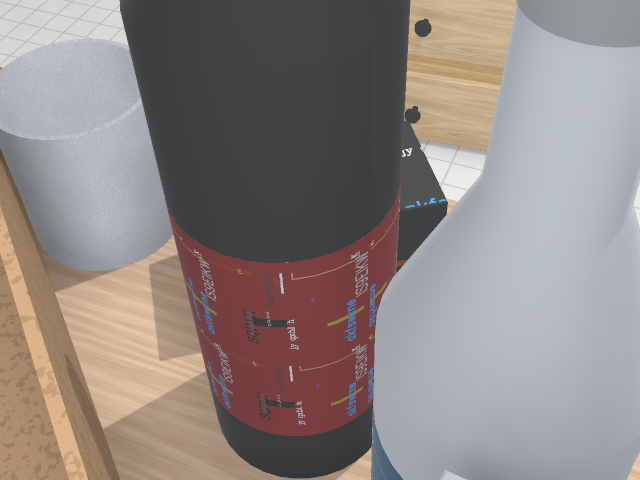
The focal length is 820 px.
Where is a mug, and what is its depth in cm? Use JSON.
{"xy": [89, 173], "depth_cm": 42.9}
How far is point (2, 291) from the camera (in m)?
0.471
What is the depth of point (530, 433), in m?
0.186
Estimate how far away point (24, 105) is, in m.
0.474
